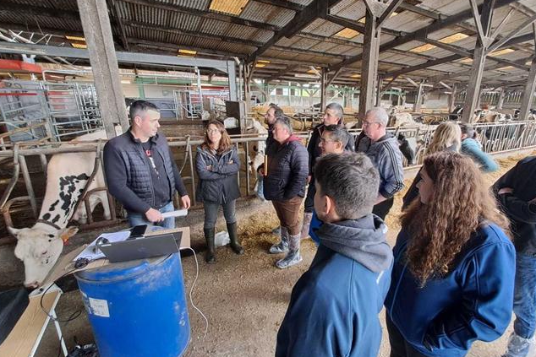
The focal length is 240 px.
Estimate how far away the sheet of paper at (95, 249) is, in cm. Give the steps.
Opposite edges: (74, 260), (129, 229)
Physical span ~ 43.7 cm
Span in pixels = sqrt((129 - 74)**2 + (260 - 229)**2) = 63 px
Depth = focal length * physical span / span in pixels = 240 * 43.7 / 63 = 166.5 cm
